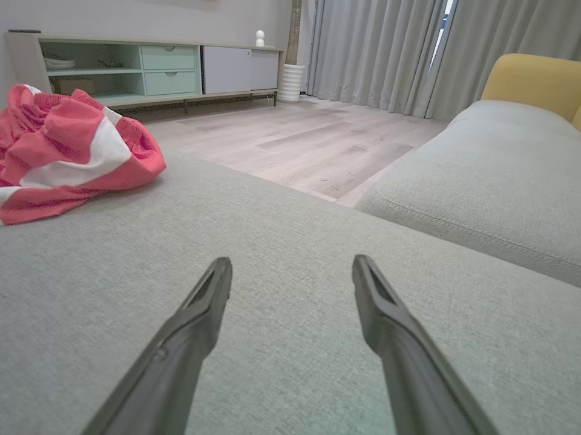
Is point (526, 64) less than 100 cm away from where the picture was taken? no
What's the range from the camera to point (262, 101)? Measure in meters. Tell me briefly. Point (262, 101) has a depth from the camera of 3.239 m.
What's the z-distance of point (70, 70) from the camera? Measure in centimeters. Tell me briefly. Point (70, 70) appears at a camera distance of 168.8 cm.
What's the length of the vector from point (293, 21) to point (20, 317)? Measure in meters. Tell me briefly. Measured point to point, point (293, 21) and point (20, 317) are 3.508 m apart.
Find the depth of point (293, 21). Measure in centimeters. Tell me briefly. Point (293, 21) appears at a camera distance of 305.8 cm.
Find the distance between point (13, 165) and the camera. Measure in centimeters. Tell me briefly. Relative to the camera, point (13, 165) sits at a depth of 27.7 cm.
